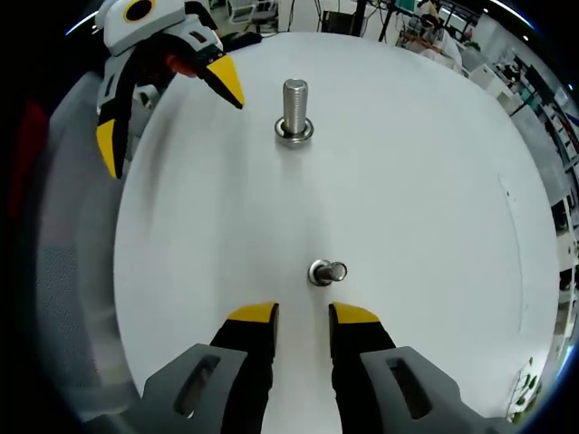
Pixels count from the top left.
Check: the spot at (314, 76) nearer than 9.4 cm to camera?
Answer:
No
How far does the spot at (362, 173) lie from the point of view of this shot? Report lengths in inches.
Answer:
The depth is 6.7 in.
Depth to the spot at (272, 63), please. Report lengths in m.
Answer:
Estimated at 0.245 m.
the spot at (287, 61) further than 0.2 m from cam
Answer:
Yes
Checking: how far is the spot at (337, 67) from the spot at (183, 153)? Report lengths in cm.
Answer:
Looks like 27.1 cm.
